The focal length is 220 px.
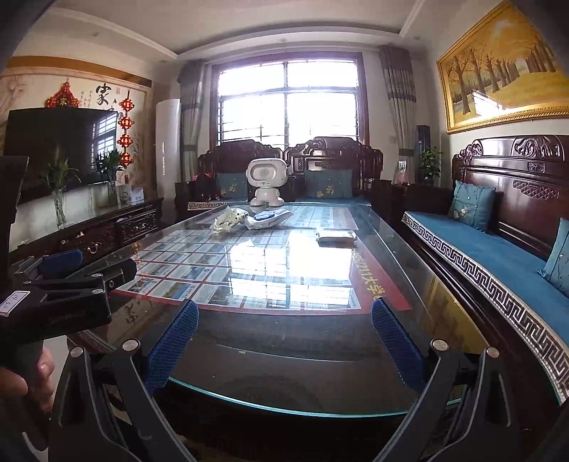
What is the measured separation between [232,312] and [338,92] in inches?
109.74

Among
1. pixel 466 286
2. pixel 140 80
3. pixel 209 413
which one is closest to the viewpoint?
pixel 209 413

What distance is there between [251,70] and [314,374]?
322.4cm

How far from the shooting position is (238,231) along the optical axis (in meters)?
0.80

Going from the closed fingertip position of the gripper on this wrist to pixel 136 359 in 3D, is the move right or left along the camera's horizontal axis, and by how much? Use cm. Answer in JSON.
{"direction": "left", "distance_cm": 5.7}

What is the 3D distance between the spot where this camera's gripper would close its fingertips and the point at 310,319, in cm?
22.2

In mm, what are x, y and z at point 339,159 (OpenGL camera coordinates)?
(622, 881, -2246)

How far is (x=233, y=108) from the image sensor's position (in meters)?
2.51

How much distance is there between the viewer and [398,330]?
82 millimetres

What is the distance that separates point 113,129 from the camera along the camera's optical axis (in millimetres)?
1708

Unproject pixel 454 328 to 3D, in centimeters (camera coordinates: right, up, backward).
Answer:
(28.0, -14.6, -25.4)

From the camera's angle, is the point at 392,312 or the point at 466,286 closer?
the point at 392,312

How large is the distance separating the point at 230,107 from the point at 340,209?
2.32m

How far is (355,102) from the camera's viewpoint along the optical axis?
7.202 ft

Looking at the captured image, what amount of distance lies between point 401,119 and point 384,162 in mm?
589

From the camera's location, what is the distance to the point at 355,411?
0.17 m

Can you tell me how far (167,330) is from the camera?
3.17 inches

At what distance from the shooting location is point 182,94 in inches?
89.19

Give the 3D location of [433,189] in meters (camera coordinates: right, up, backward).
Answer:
(1.257, 0.416, -1.482)

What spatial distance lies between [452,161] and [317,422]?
2274 millimetres

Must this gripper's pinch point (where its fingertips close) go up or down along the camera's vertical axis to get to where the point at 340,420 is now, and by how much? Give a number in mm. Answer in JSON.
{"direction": "down", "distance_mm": 154}

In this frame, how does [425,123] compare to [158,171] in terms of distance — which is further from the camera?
[158,171]

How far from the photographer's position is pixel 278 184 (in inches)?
50.79

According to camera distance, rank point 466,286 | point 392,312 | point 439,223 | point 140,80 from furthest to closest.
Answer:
1. point 140,80
2. point 439,223
3. point 466,286
4. point 392,312

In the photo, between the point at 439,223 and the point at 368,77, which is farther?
the point at 368,77

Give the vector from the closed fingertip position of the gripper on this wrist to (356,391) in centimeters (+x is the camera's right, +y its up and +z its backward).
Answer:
(8.1, -13.5, -6.2)

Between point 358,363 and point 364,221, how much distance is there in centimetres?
80.1
